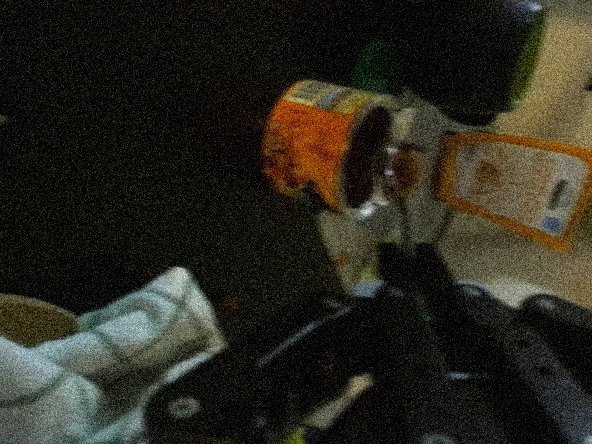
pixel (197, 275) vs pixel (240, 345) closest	Pixel (240, 345).
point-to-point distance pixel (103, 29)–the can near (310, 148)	126 mm.
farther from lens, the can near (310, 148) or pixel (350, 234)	Pixel (350, 234).
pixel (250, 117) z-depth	284 mm.
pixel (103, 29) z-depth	194 mm.
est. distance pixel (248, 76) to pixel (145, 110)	73 mm.
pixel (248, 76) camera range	270 mm.
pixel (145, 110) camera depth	222 mm.
